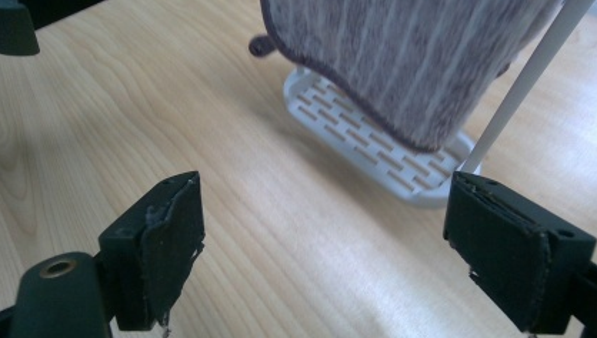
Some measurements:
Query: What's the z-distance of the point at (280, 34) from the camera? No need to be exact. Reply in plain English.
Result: The depth is 19 centimeters.
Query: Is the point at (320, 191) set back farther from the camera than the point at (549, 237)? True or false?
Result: True.
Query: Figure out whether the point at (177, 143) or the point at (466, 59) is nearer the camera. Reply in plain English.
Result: The point at (466, 59) sits closer.
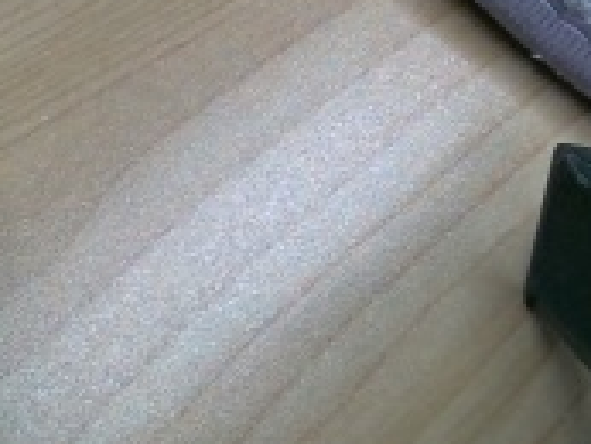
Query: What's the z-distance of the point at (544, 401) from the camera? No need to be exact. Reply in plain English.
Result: The depth is 10 centimeters.
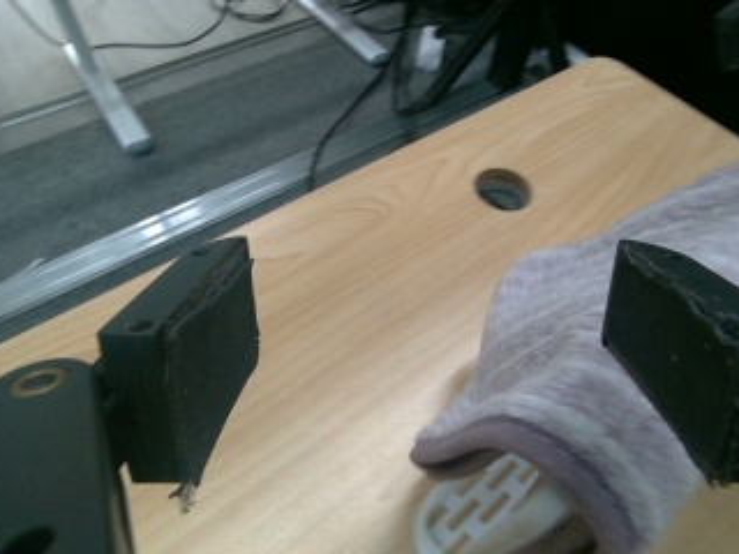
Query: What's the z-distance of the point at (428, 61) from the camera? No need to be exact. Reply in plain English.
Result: The depth is 159 centimeters.
